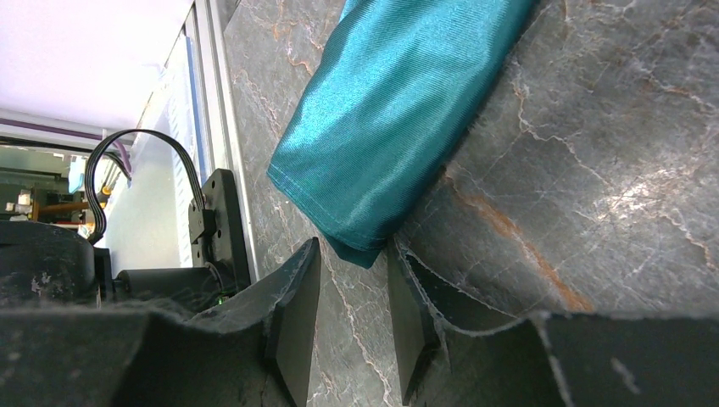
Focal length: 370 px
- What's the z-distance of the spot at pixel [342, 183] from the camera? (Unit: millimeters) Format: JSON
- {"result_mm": 146}
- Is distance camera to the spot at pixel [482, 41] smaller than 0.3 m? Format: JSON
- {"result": true}
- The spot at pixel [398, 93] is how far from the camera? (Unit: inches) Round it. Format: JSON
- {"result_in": 5}
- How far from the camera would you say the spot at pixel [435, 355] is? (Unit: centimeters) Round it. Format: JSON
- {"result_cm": 6}
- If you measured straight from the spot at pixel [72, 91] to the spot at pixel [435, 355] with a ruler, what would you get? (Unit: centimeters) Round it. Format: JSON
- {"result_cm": 54}
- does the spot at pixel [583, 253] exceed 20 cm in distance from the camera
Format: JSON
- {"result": false}
